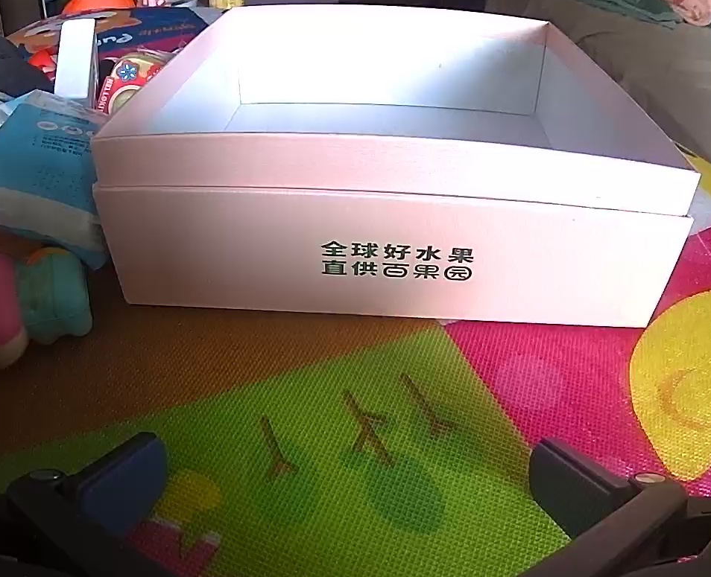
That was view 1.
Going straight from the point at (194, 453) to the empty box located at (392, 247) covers 8.9 cm.
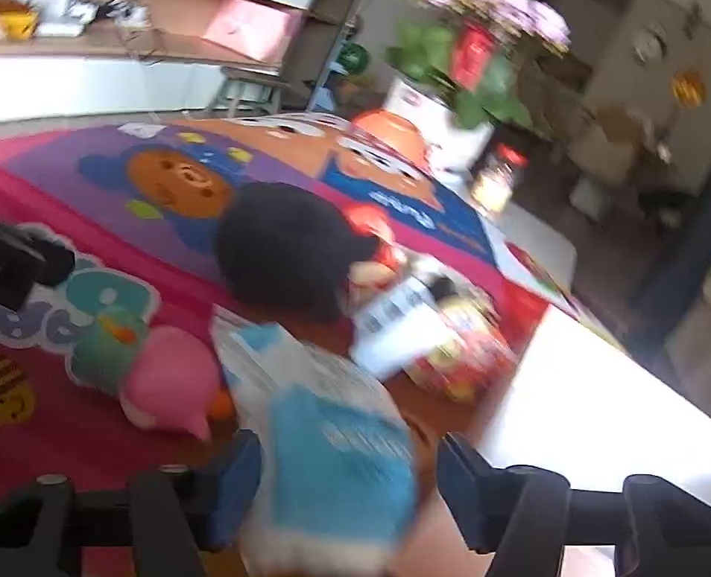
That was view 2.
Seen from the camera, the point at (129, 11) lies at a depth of 190.9 cm.
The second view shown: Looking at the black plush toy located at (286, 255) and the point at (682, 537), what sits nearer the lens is the point at (682, 537).
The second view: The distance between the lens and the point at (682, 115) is 466.3 cm.
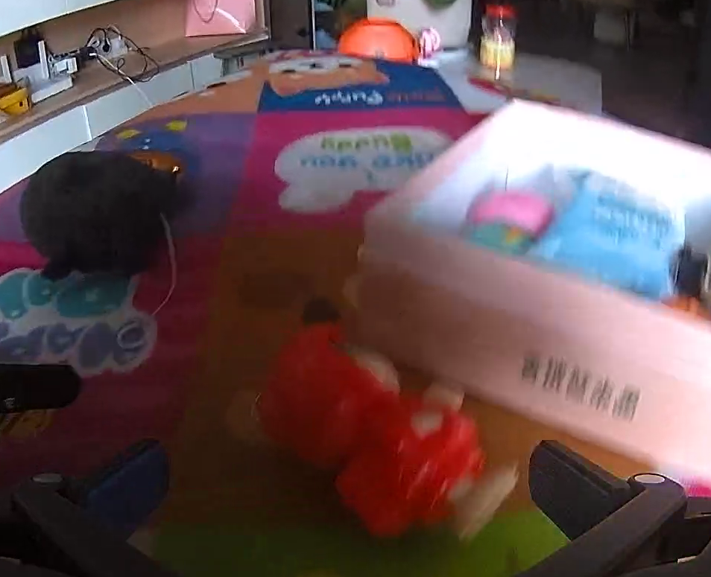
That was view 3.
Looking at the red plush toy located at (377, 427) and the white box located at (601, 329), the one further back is the white box.
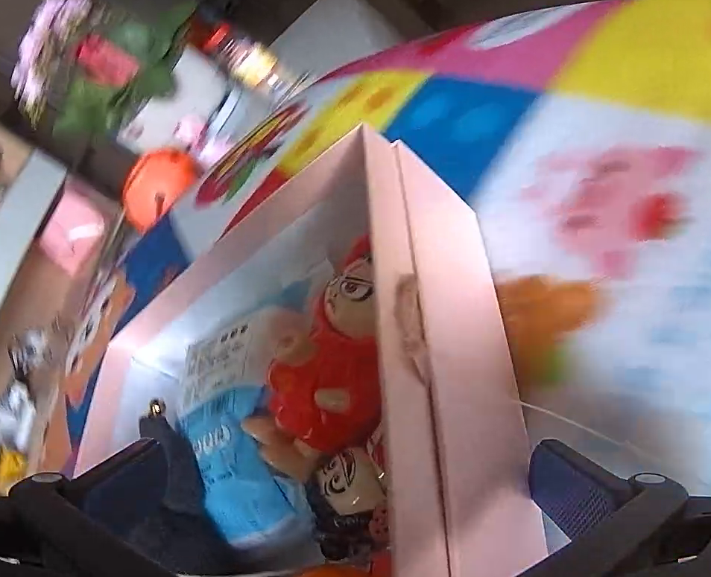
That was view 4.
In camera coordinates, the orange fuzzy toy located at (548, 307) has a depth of 16.6 cm.
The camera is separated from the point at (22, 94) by 104.2 cm.
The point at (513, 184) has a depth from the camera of 20.5 cm.
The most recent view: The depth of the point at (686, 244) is 13.9 cm.
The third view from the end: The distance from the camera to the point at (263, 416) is 20.2 cm.
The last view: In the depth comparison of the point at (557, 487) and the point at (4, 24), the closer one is the point at (557, 487).
